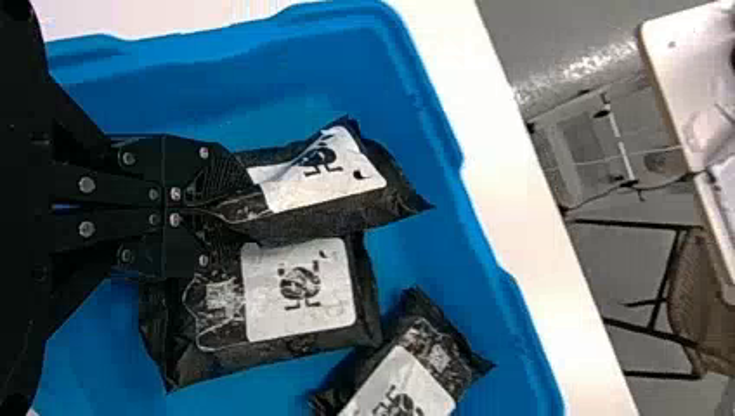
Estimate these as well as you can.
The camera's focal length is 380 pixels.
Tell me how far into the scene the spot at pixel [597, 236] sits, measured from the camera. Answer in mm. -> 1808 millimeters.
Estimate the distance between the camera and the spot at pixel [208, 130]. Answer in mm. -> 249 millimeters.
Less than 400 millimeters from the camera: is that where the spot at pixel [259, 217] is? -> Yes.
I want to know how far the spot at pixel [581, 281] is from the spot at pixel [597, 236]. Answer in mm. -> 1638 millimeters.
